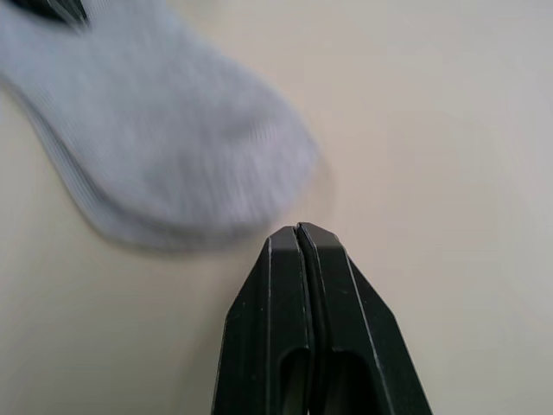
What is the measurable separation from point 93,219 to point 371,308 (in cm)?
9.4

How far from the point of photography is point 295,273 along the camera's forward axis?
6.8 cm

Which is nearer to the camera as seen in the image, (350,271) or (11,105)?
(350,271)

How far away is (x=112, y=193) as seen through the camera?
0.375 ft

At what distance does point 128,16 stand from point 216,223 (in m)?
0.126

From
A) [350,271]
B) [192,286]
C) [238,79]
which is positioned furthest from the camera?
[238,79]

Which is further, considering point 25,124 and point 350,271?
point 25,124

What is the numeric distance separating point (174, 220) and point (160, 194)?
0.41 inches

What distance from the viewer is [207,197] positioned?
0.111 meters

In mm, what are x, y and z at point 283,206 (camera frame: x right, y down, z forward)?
(2, 1, 112)

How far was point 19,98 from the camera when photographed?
13.5 centimetres

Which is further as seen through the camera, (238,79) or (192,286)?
(238,79)

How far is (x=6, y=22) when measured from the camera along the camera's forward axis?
156 millimetres

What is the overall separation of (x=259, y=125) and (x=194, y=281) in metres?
0.061

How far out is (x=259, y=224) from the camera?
109 mm

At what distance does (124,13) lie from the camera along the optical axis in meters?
0.166

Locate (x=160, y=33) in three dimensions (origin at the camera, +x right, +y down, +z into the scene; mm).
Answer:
(-56, -82, 161)

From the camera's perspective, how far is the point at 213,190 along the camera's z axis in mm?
112

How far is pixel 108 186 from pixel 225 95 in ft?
0.184

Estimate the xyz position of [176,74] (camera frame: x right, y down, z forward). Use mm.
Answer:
(-43, -55, 143)

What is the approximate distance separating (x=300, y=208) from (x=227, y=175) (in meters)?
0.027

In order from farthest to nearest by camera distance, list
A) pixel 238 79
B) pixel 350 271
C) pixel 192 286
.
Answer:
pixel 238 79 > pixel 192 286 > pixel 350 271

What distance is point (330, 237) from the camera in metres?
0.081
